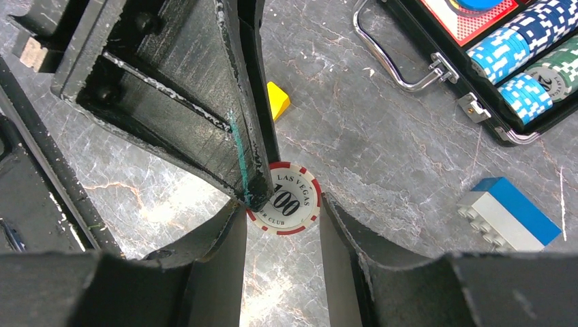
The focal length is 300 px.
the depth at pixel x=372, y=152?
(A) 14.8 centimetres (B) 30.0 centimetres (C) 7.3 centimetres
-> B
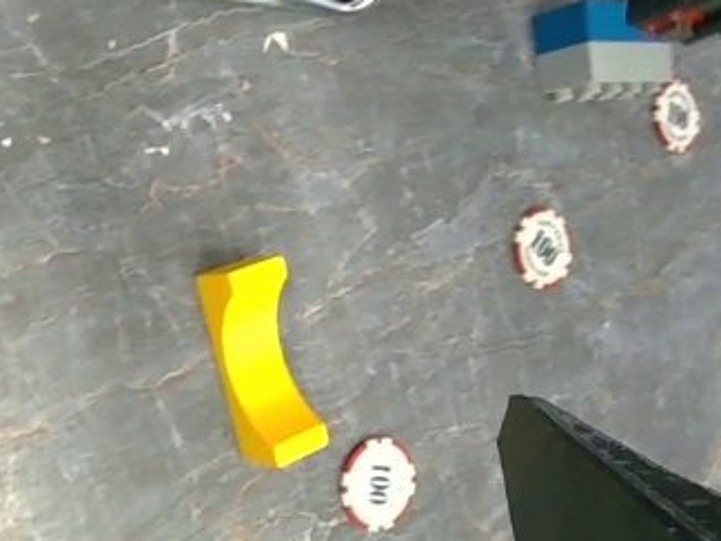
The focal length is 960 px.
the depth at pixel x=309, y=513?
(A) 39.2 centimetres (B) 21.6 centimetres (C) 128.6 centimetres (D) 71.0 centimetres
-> A
